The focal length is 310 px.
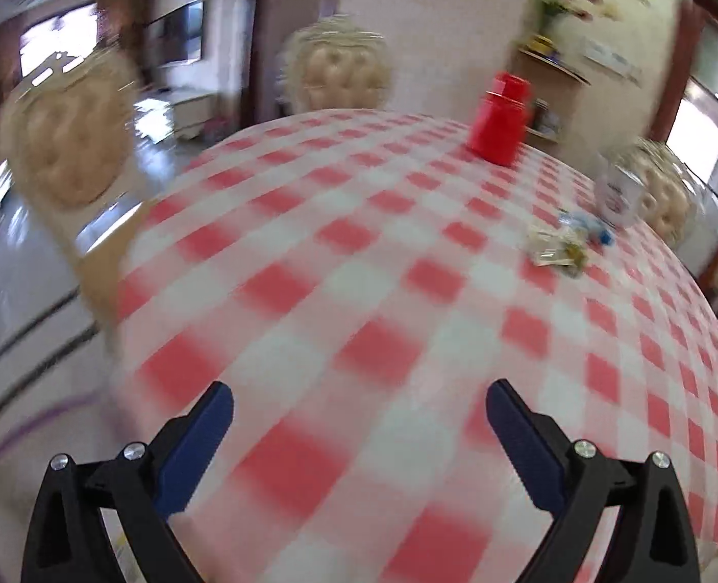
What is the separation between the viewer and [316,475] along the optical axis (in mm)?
175

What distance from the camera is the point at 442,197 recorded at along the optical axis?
48.0cm

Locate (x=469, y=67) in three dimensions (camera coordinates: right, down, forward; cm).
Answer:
(49.6, -101.9, 109.3)

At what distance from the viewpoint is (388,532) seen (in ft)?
0.499

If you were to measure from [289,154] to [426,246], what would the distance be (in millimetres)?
320

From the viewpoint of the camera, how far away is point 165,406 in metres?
0.186

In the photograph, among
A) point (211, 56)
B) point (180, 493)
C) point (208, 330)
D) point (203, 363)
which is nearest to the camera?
point (180, 493)

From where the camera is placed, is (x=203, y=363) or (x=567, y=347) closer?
(x=203, y=363)

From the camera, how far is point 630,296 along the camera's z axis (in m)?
0.386

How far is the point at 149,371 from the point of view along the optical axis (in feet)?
0.664

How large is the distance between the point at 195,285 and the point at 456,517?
0.293 m

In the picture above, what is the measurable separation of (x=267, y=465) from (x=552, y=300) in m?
0.354

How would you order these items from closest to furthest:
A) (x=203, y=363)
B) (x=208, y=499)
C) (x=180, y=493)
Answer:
(x=180, y=493) → (x=208, y=499) → (x=203, y=363)

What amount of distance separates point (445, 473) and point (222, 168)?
1.693 feet

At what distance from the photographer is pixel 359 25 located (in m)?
1.256

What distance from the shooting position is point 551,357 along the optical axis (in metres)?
0.272

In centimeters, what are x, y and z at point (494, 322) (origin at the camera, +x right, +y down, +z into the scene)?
(13.6, 3.1, 29.5)

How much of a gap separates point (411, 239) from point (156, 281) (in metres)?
0.290

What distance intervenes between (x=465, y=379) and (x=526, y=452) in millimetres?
174

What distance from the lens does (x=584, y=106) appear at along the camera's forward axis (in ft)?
3.505

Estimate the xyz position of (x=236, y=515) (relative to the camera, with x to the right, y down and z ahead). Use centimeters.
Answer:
(-7.6, 13.7, 14.6)

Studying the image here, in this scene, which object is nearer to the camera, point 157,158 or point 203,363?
point 203,363
